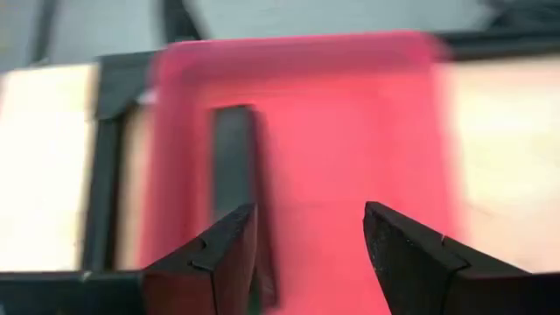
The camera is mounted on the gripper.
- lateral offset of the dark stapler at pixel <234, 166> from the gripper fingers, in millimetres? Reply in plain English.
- In the left-right direction, the dark stapler at pixel <234, 166> is displaced from the claw by 42 mm to the left.
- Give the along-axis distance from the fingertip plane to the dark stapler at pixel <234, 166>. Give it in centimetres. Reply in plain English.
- Along the gripper's pointing direction, the dark stapler at pixel <234, 166> lies ahead of the fingertips by 7.6 cm.
